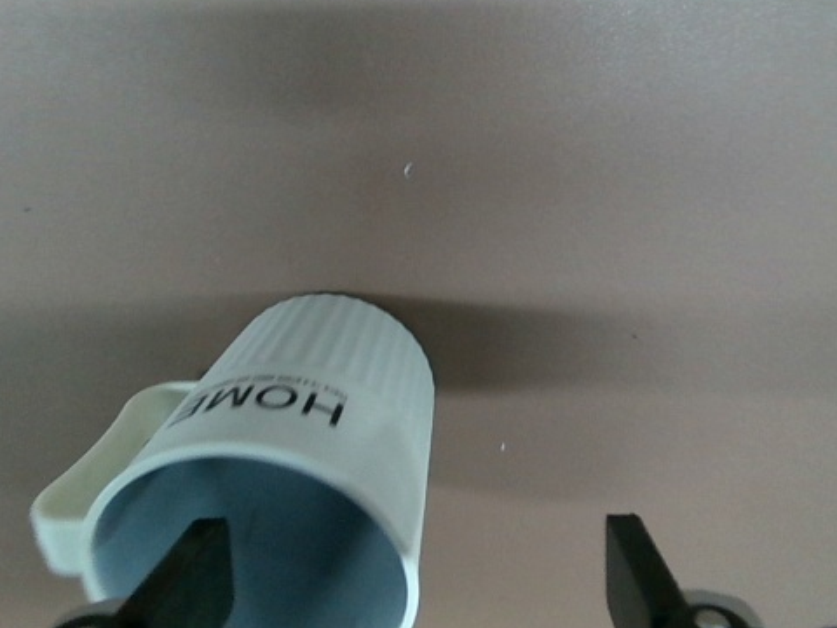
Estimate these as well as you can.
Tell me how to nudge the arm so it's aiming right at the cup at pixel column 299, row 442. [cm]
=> Left by 2.8 centimeters and up by 2.3 centimeters.
